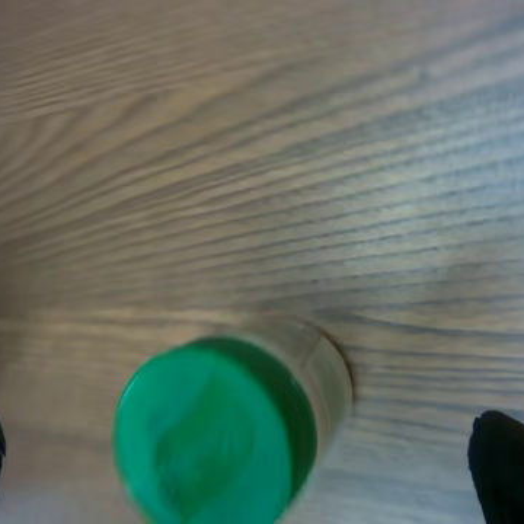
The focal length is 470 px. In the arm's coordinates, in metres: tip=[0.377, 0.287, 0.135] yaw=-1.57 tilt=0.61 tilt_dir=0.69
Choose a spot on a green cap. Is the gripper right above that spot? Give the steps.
Green cap: pixel (216, 441)
Spot straight below the gripper: (363, 347)
Gap right in the image ≈ -0.023 m
Gap up in the image ≈ -0.015 m
Image right, in the arm's axes = (cos(yaw), sin(yaw)) = (cos(-1.57), sin(-1.57)) = (0.001, -1.000)
Image up, in the arm's axes = (-sin(yaw), cos(yaw)) = (1.000, 0.001)
Move = gap right × image right + gap up × image up = -0.023 × (0.001, -1.000) + (-0.015) × (1.000, 0.001) = (-0.015, 0.023) m
Target = tip + move = (0.377, 0.287) + (-0.015, 0.023) = (0.362, 0.310) m
Distance to move = √((-0.015)² + 0.023²) = 0.027 m
Lined up (within 0.02 m)? 0.027 ≥ 0.02, so no
